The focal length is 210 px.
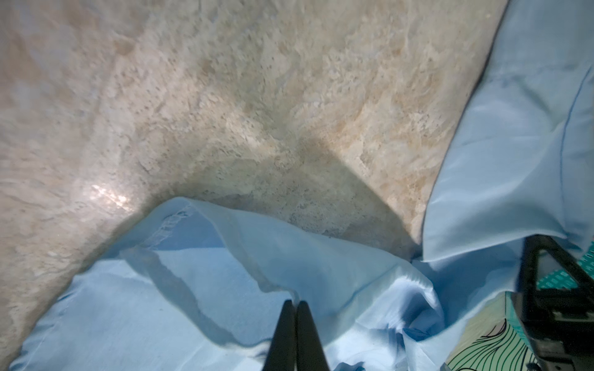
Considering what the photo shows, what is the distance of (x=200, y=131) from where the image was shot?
99 millimetres

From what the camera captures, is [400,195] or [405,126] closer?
[405,126]

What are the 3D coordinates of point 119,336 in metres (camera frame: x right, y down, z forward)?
(-0.112, 0.089, 0.135)

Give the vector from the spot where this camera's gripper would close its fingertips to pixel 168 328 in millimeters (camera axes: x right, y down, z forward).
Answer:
(-87, 41, 54)

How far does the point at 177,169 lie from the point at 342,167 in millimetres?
97

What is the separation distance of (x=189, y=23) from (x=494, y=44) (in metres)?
0.174

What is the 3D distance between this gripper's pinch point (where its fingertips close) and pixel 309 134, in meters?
0.084

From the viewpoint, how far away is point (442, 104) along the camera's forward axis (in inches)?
5.48

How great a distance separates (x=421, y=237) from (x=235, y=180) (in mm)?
202

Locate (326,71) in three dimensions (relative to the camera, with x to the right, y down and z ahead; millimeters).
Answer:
(17, -56, 104)

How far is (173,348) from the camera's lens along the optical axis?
15.9cm

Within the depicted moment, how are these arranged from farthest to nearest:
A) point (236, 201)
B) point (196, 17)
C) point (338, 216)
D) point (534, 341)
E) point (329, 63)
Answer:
point (534, 341), point (338, 216), point (236, 201), point (329, 63), point (196, 17)

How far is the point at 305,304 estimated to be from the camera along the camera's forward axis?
3.54 inches

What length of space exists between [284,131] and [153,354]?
180 millimetres

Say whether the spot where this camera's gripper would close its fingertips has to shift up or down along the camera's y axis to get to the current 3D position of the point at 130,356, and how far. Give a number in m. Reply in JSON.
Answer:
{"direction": "down", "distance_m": 0.059}

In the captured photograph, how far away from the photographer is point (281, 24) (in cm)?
8.9

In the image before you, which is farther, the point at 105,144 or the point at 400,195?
the point at 400,195

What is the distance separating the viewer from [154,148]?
0.096 metres

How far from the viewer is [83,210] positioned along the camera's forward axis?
0.325 feet

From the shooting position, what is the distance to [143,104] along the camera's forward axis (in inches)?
3.41

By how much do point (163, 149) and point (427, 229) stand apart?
223 mm

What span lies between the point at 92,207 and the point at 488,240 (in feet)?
0.961

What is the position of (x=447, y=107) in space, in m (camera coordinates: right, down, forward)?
(0.105, -0.053, 0.142)

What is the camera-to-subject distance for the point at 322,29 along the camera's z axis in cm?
9.5

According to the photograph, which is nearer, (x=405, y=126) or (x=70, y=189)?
(x=70, y=189)

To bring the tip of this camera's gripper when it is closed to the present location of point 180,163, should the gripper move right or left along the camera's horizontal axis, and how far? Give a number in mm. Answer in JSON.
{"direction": "left", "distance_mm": 54}

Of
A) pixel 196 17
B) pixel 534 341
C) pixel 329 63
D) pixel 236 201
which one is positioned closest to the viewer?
pixel 196 17
